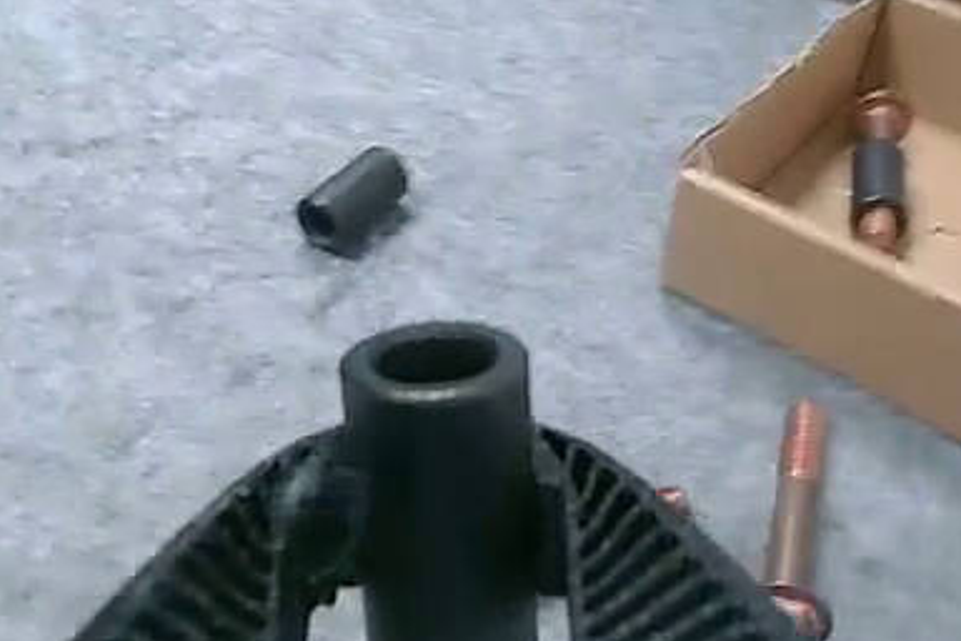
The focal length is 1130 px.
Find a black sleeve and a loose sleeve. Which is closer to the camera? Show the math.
Black sleeve: at (439, 502), depth ≈ 12.0 cm
Loose sleeve: at (351, 199), depth ≈ 31.4 cm
Comparison: 12.0 < 31.4
Answer: black sleeve
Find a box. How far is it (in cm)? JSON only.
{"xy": [909, 344], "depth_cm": 28.1}
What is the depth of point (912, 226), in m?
0.352
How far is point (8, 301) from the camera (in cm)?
30.3
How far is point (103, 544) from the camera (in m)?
0.247
